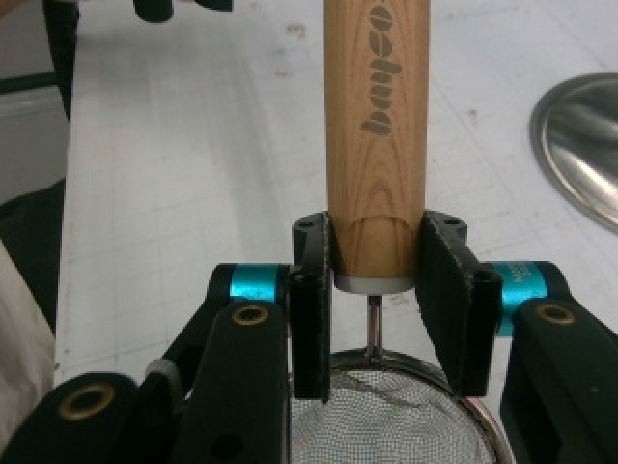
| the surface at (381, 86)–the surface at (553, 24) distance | 33.6 centimetres |
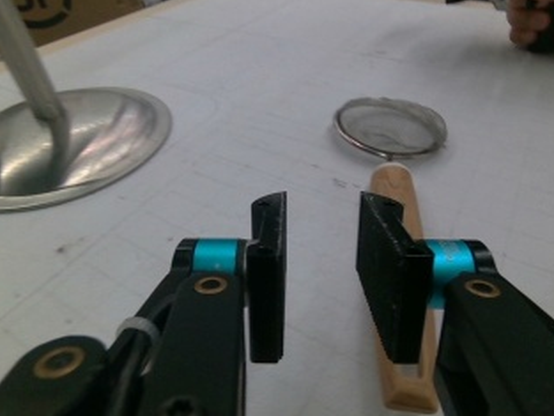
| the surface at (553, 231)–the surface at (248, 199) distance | 15.5 centimetres |
